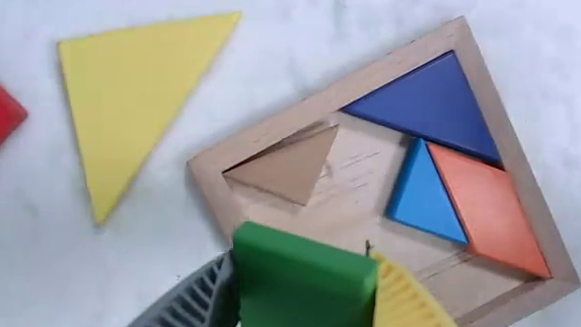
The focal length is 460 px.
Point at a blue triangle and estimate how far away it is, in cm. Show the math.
Pixel: (429, 103)
Edge pixels: (421, 136), (451, 50)
Size in pixels = √((451 − 421)² + (136 − 50)²) = 91 px
Actual size ≈ 3.4 cm
Depth = focal length × actual size / size in pixels = 460 × 3.4 / 91 = 17.2 cm
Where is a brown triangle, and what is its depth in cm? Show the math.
Pixel: (287, 172)
Edge pixels: (279, 147), (303, 205)
Size in pixels = √((303 − 279)² + (205 − 147)²) = 63 px
Actual size ≈ 2.6 cm
Depth = focal length × actual size / size in pixels = 460 × 2.6 / 63 = 19.0 cm
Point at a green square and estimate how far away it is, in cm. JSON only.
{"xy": [305, 288], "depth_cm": 11.2}
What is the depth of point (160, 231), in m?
0.184
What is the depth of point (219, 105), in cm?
18.1
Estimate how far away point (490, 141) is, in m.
0.178
